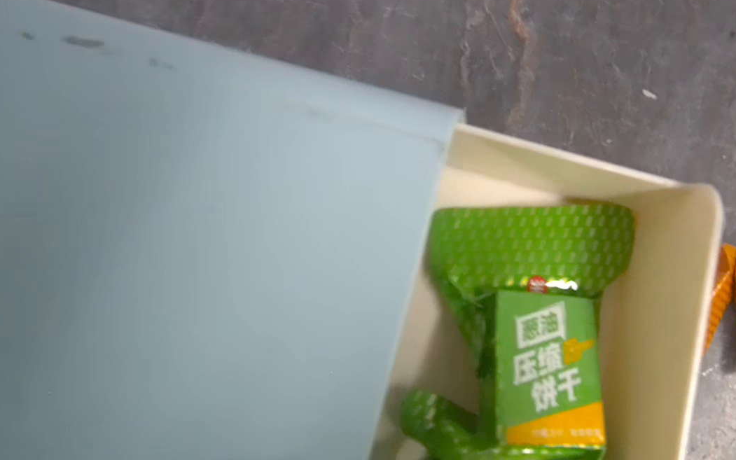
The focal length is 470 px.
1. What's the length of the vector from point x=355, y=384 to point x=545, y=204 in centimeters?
8.9cm.
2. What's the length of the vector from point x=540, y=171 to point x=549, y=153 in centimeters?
1.5cm.
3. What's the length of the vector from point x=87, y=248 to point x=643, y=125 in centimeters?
26.4cm.
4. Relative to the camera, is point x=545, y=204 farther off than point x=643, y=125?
No.
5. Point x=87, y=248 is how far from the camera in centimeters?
12.4cm.
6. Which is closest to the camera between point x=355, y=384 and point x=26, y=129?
Point x=355, y=384.
